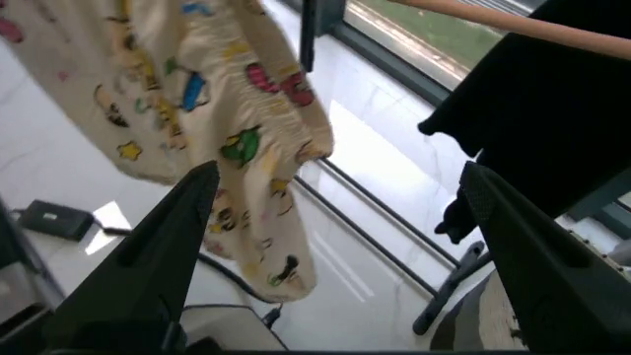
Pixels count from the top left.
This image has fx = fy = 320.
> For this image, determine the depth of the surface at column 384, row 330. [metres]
1.038 m
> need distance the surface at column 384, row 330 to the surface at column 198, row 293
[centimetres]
61.2 cm
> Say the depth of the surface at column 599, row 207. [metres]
1.190 m
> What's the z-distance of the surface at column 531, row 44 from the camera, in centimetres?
45.1 cm
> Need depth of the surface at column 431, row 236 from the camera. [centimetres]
122.0 cm
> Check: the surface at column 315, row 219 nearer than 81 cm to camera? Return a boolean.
False
